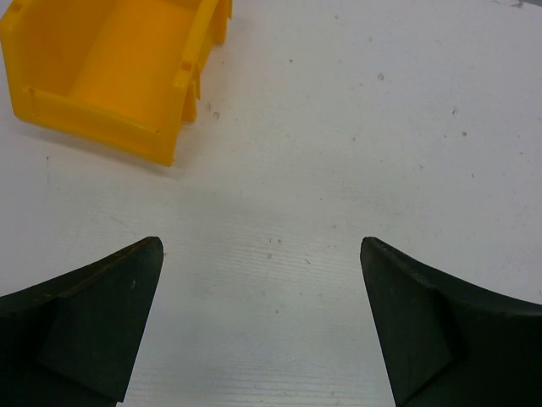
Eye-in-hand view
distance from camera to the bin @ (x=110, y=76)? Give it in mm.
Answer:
292
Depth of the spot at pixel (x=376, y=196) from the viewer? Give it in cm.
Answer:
31.4
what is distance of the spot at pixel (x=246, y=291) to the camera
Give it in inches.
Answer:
10.6
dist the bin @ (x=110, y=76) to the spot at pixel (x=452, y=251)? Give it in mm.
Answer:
357
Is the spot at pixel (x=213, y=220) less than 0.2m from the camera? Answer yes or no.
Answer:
No.
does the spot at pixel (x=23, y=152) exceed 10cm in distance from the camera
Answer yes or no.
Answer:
Yes.
